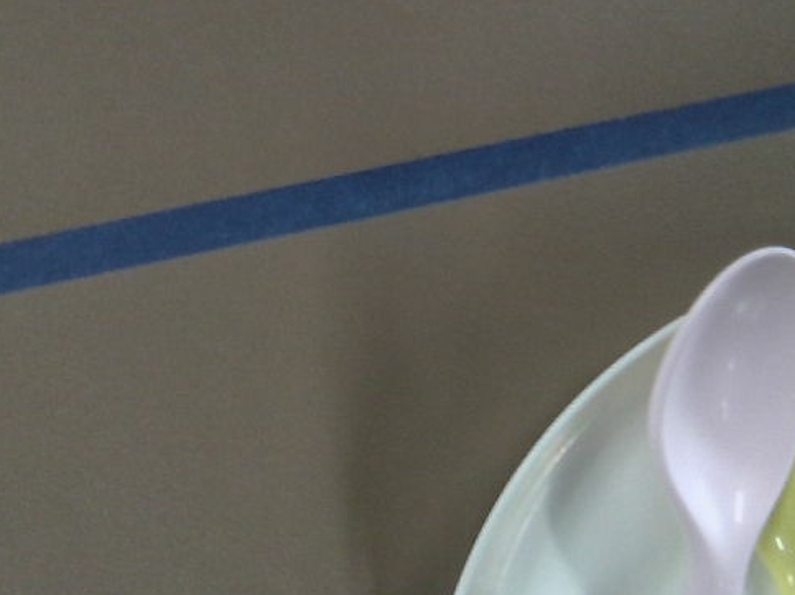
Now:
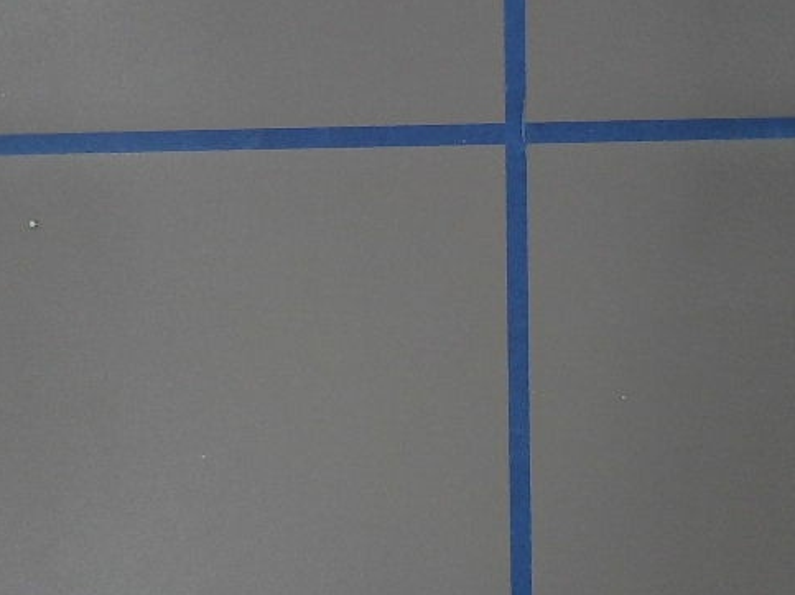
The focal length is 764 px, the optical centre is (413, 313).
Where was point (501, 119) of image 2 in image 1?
out of view
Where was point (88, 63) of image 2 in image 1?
out of view
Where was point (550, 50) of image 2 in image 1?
out of view
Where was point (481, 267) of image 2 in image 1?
out of view
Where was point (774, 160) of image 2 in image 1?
[373, 261]
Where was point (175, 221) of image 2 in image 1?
out of view
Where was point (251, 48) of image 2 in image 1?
out of view
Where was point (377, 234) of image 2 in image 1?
out of view
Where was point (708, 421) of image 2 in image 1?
out of view
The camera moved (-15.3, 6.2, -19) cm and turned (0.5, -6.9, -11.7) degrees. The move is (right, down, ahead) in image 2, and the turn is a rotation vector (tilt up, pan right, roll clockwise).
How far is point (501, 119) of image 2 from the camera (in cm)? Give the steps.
Same point in image 1: out of view, so can't triangulate
Estimated depth ≈ 35.6 cm
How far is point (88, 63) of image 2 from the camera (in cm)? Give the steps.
Same point in image 1: out of view, so can't triangulate
Estimated depth ≈ 36.4 cm
